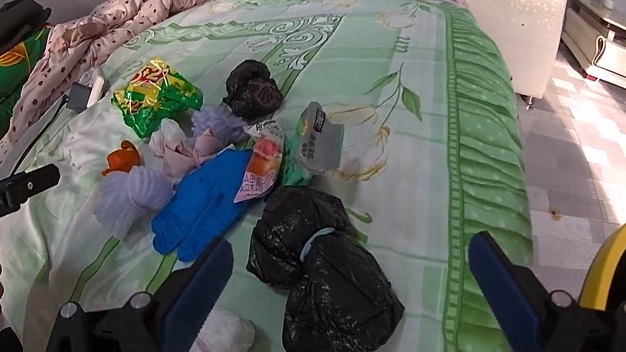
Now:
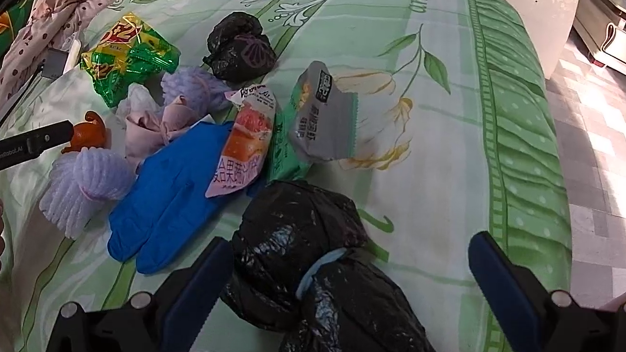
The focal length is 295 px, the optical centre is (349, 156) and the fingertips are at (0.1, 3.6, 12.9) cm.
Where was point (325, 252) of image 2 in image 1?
[319, 228]
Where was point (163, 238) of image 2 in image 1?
[200, 235]
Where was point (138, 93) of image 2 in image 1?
[170, 126]
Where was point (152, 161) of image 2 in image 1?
[188, 179]
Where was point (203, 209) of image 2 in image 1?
[231, 211]
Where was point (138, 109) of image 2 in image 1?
[172, 139]
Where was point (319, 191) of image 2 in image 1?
[316, 191]
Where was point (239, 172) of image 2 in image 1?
[259, 184]
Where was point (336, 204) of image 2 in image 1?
[328, 200]
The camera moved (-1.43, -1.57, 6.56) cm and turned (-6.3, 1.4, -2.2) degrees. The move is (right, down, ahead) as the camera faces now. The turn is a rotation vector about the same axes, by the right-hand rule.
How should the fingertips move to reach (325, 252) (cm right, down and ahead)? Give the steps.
Same point in image 1: (319, 228)
Lens distortion: small
Without the rotation = (319, 228) rotated by (6.3, -1.4, 2.2) degrees = (310, 193)
Parallax in y = 193 - 252 = -59 px
Pixels from centre = 193 - 156 = 37 px
Depth = (focal length * move down - pixels from centre * move ahead) / parallax = (295 * (-1.57) - 37 * 6.56) / (-59) = (-463.15 - 242.72) / (-59) = -705.87 / (-59) = 12.0 cm
Right of the camera: about -1.0 cm
Down from the camera: about 4.1 cm
Offset = (right, down, depth) - fingertips = (-1.0, 4.1, 12.0) - (0.1, 3.6, 12.9) = (-1.1, 0.5, -0.9) cm
Is that point where the fingertips would close? yes
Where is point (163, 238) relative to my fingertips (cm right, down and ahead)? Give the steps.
Same point in image 1: (200, 235)
Lens distortion: too large to triangulate
Estimated depth: about 15.2 cm
Right of the camera: about -11.6 cm
Down from the camera: about 5.1 cm
Offset = (right, down, depth) - fingertips = (-11.6, 5.1, 15.2) - (0.1, 3.6, 12.9) = (-11.7, 1.5, 2.3) cm
Is that point where the fingertips would close? no
